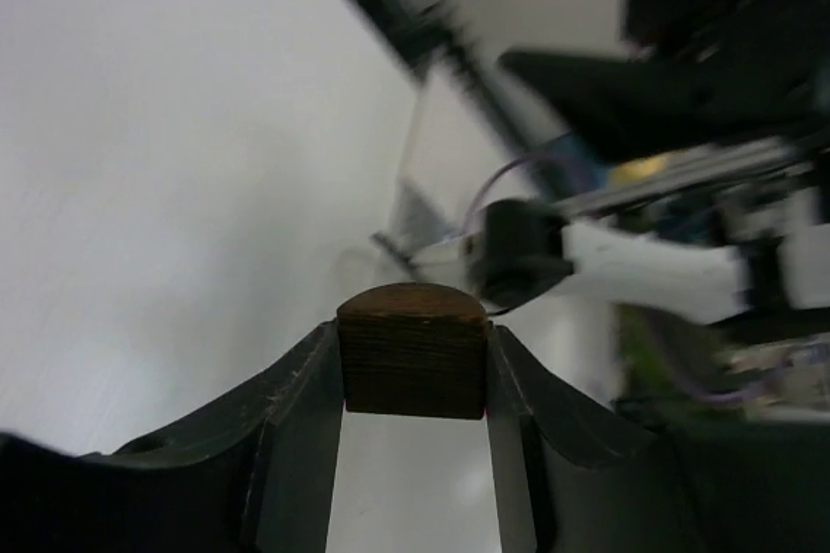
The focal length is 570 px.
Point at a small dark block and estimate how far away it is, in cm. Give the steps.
Location: (412, 339)
Endpoints: (407, 415), (414, 283)
Apparent size = sqrt((414 - 407)**2 + (415 - 283)**2) = 132 px
Physical size ~ 3.3 cm
Depth = focal length * physical size / apparent size = 570 * 3.3 / 132 = 14.2 cm
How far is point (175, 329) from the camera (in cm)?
36.6
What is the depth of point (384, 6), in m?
0.797
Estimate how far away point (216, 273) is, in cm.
40.2
